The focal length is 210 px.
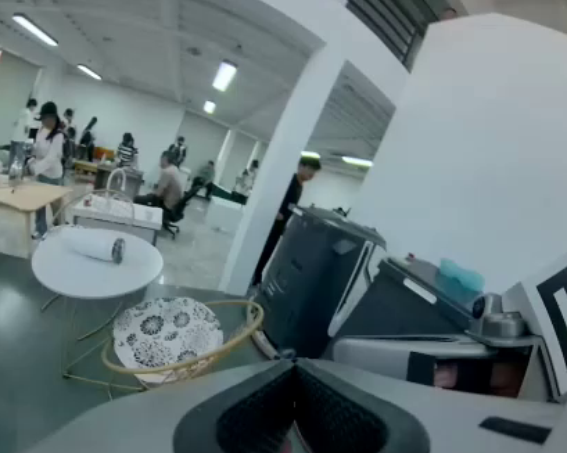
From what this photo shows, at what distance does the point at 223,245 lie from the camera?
3.746 metres

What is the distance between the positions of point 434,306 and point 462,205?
1112mm

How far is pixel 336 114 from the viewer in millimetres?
3339

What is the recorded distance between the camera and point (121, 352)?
1.692ft

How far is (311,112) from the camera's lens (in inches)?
66.21

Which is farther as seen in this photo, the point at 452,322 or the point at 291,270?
the point at 291,270

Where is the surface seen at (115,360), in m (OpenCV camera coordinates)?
(-0.949, 0.711, 0.848)

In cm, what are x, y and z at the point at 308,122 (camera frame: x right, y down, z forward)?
(20.2, -88.3, 170.3)

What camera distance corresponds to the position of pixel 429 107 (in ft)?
5.330

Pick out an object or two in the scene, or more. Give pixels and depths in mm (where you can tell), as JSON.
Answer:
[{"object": "chair", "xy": [171, 335], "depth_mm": 708}, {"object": "table", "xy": [76, 270]}]

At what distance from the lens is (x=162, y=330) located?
2.340ft

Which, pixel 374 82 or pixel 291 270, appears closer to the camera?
pixel 291 270

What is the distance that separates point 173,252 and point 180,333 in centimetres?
239.1

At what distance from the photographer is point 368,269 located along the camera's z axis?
1.377 metres

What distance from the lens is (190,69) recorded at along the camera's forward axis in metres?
3.332

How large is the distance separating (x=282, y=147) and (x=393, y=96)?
1386 mm

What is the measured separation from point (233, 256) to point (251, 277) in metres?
0.287

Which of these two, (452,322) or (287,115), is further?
(287,115)
